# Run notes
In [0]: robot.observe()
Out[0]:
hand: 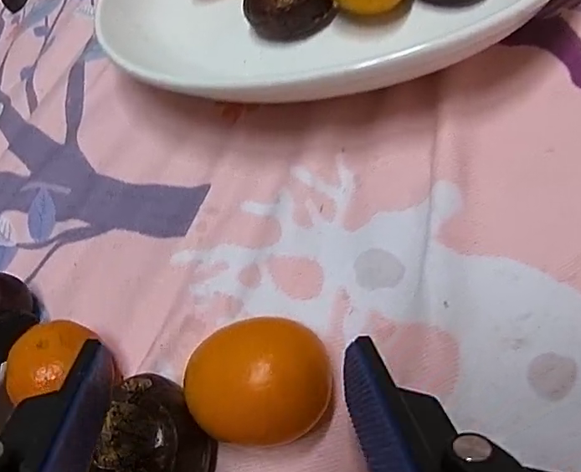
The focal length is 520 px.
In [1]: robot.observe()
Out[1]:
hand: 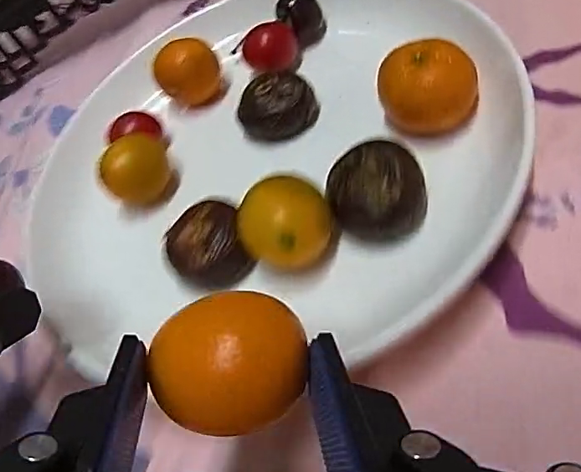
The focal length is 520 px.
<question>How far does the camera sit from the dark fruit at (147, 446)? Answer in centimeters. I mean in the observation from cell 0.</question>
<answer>13</answer>
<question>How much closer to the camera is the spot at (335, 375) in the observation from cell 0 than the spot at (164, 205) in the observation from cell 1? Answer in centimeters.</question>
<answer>12</answer>
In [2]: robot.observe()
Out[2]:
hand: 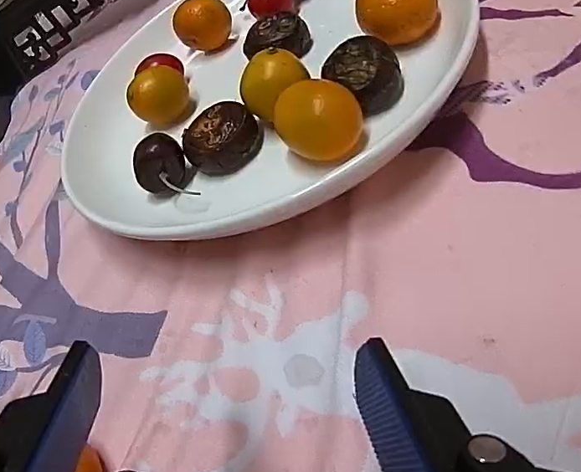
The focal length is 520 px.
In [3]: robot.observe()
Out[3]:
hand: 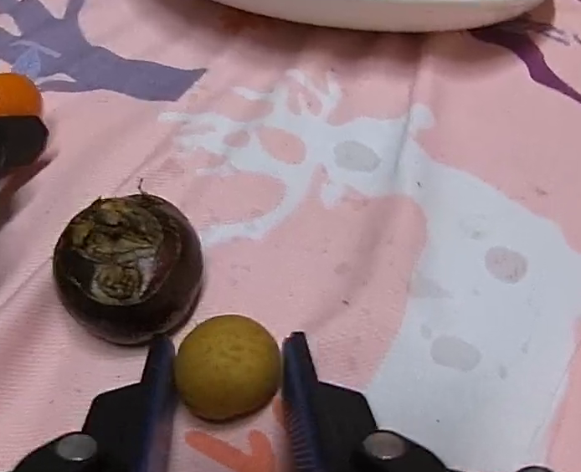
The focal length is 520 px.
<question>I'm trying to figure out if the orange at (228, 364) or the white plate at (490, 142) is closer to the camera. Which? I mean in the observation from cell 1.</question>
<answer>orange</answer>
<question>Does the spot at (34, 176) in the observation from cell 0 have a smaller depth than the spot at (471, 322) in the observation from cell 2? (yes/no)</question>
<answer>no</answer>
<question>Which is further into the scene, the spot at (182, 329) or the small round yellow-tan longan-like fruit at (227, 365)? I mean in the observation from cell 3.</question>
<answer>spot at (182, 329)</answer>
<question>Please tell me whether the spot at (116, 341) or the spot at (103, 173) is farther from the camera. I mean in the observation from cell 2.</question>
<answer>spot at (103, 173)</answer>
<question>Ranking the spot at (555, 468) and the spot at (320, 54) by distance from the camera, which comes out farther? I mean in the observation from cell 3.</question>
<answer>spot at (320, 54)</answer>
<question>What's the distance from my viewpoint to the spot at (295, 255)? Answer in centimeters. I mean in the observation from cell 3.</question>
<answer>15</answer>
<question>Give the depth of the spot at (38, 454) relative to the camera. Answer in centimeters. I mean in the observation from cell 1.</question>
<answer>7</answer>
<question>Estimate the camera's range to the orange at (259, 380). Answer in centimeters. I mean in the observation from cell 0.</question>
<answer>12</answer>
